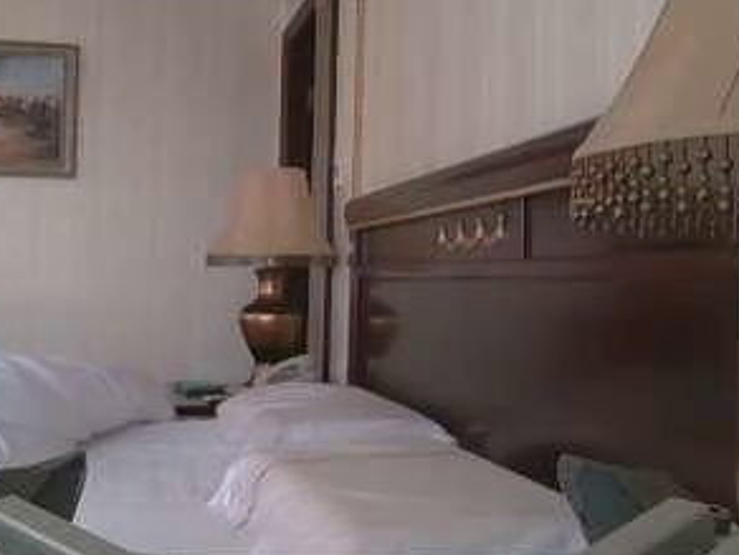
The camera depth at the surface at column 401, row 459 is 5.0 feet.
The camera depth at the surface at column 165, row 173 is 14.4 feet.
The camera depth at the surface at column 44, row 181 is 14.0 feet.
The camera depth at the surface at column 370, row 510 is 3.9 feet.
The camera depth at the surface at column 603, row 404 is 4.6 feet.
The camera depth at the surface at column 487, row 262 is 6.0 feet.
